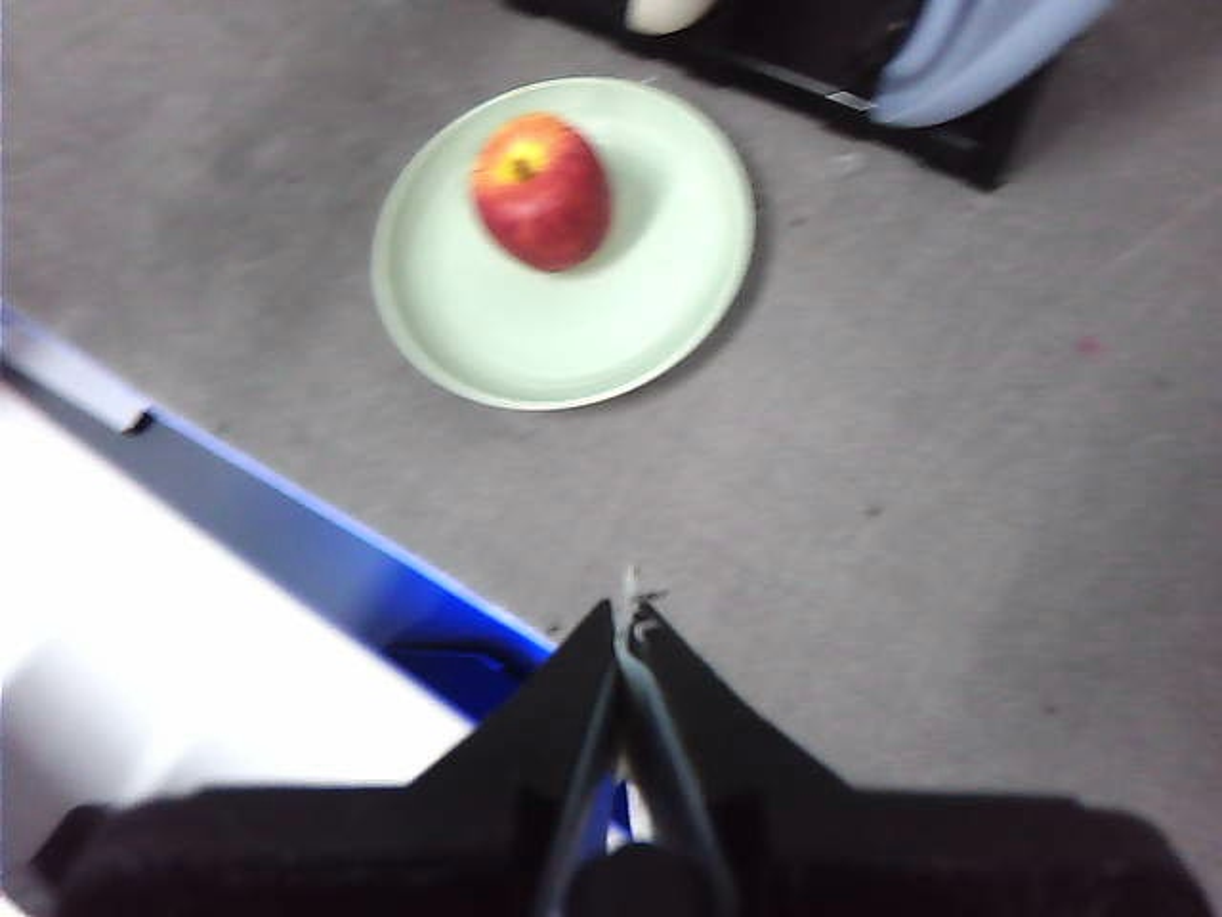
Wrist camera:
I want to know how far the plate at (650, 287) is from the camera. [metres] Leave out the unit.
0.460
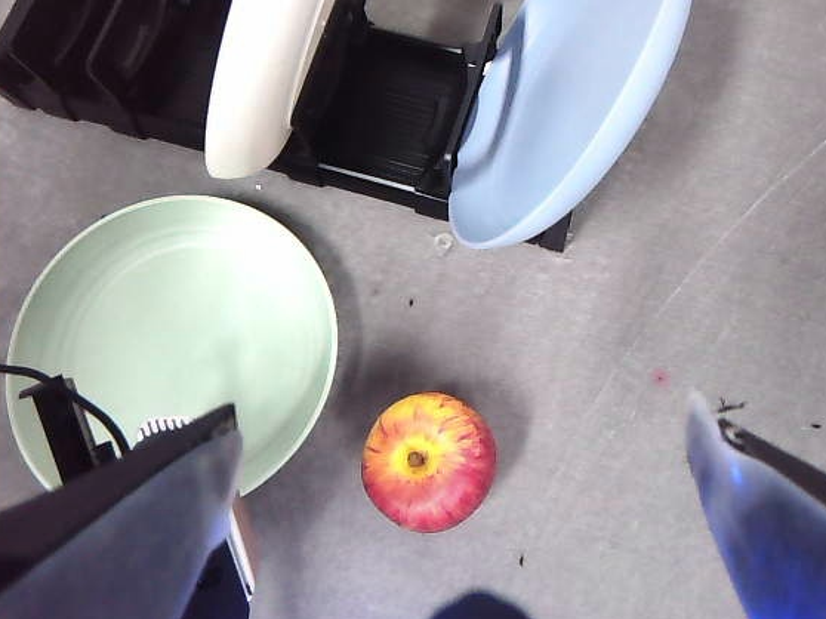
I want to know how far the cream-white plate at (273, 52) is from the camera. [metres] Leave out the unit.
0.287
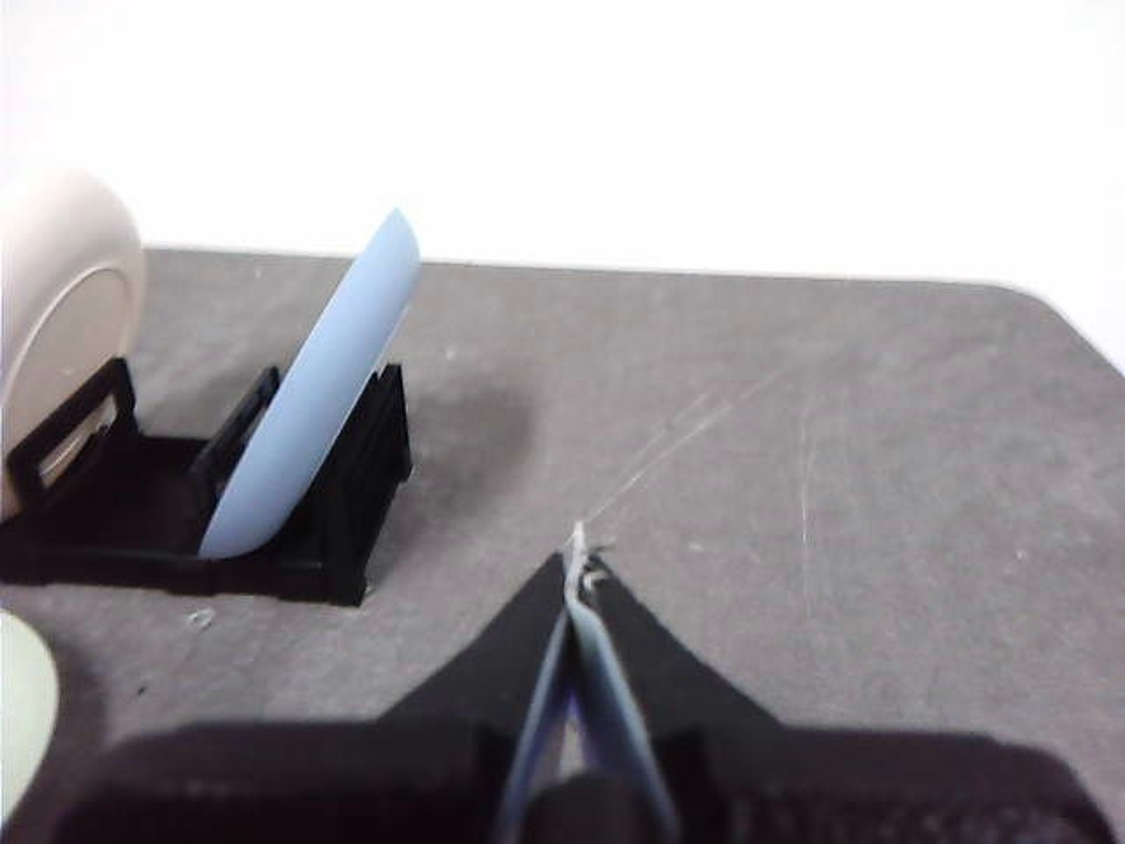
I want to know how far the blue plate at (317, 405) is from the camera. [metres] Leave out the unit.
0.318
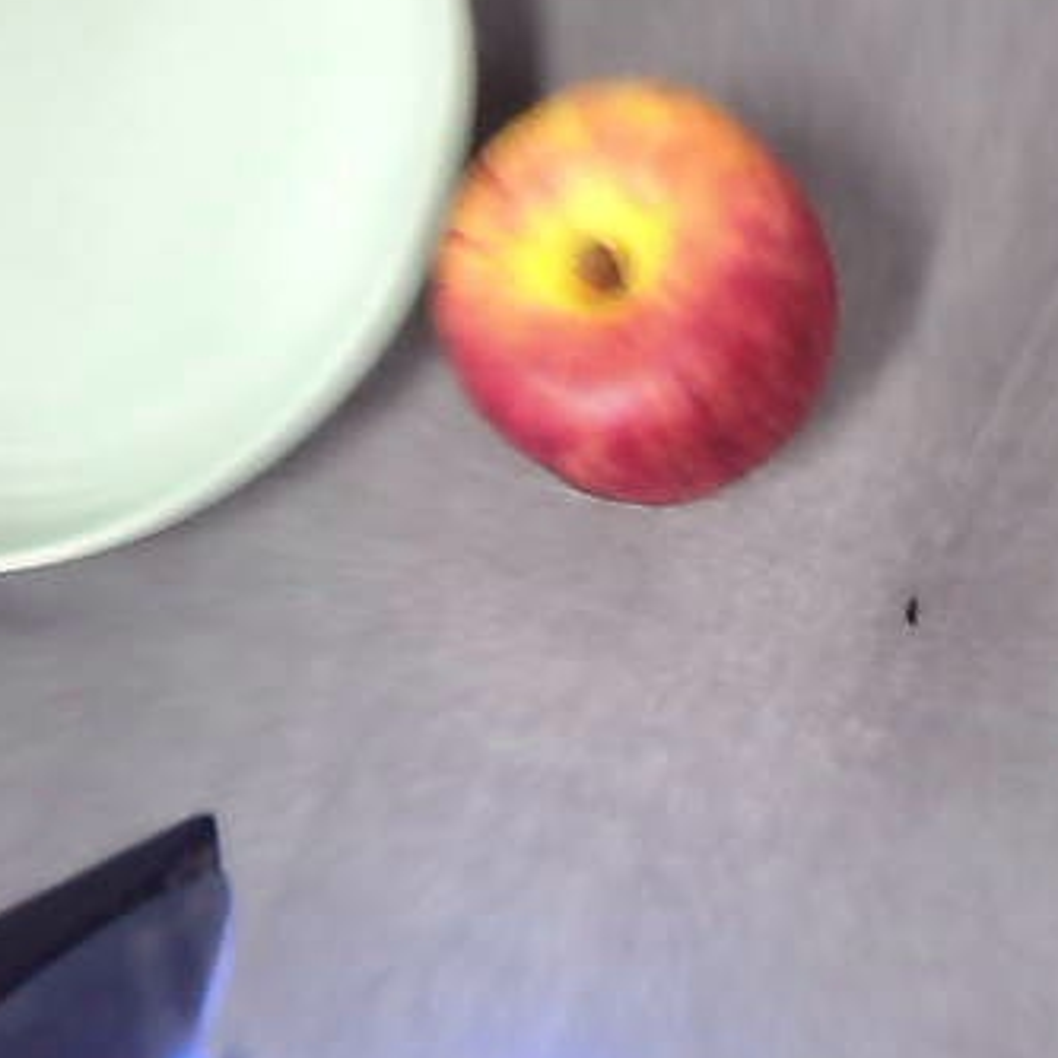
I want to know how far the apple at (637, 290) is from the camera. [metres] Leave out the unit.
0.238
